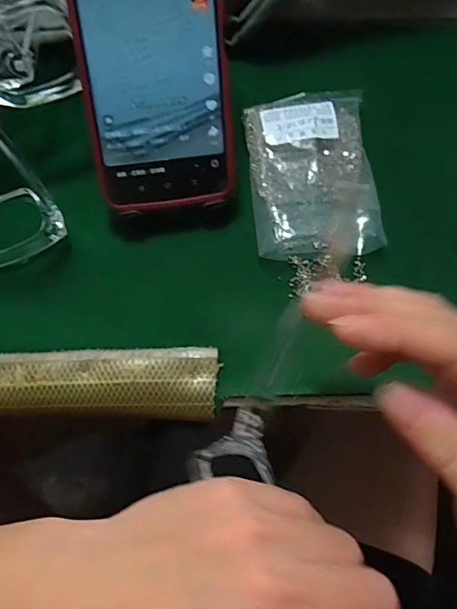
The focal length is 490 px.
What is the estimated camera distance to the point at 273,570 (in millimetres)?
160

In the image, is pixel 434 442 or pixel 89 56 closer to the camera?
pixel 434 442

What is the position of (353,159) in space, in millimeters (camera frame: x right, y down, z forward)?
(81, -95, 325)

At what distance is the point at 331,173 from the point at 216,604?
0.843 feet

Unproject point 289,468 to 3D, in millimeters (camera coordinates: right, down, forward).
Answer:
(66, 181, 546)

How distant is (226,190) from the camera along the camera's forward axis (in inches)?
11.60

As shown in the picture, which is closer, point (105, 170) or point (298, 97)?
point (105, 170)

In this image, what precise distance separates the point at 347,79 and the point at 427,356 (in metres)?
0.282

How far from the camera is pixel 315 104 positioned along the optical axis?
1.052ft

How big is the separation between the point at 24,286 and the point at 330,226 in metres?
0.195

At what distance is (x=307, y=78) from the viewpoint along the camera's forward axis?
1.239 ft

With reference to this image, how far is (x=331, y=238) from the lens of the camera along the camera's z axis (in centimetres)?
31.0

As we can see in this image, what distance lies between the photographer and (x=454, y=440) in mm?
185

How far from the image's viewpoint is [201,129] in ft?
0.919

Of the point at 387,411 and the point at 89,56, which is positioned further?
the point at 89,56

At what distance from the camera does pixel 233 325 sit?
0.298 metres

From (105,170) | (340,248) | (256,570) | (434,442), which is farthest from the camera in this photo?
(340,248)

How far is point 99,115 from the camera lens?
0.266m

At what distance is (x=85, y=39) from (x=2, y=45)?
7.8 cm

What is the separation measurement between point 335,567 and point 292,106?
26.6cm

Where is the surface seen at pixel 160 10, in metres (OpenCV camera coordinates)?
(-0.036, -0.156, 0.254)

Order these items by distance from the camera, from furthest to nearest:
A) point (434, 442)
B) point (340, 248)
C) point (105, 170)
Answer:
1. point (340, 248)
2. point (105, 170)
3. point (434, 442)

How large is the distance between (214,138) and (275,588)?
22.6cm
